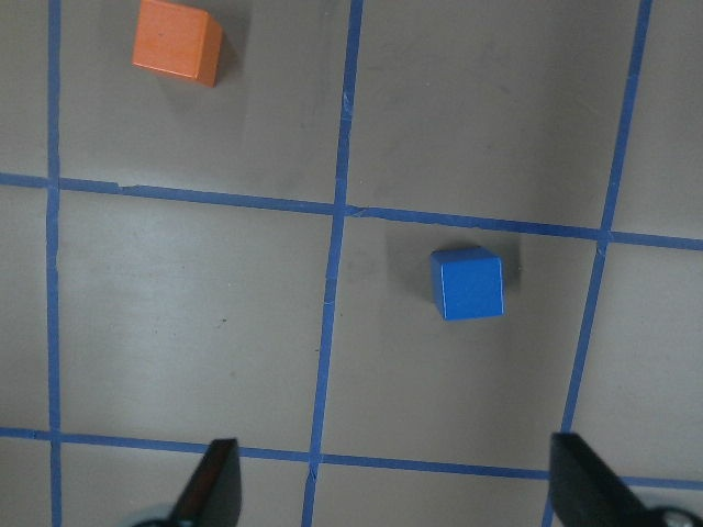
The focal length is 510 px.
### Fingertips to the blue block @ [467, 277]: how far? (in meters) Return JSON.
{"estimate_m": 0.262}

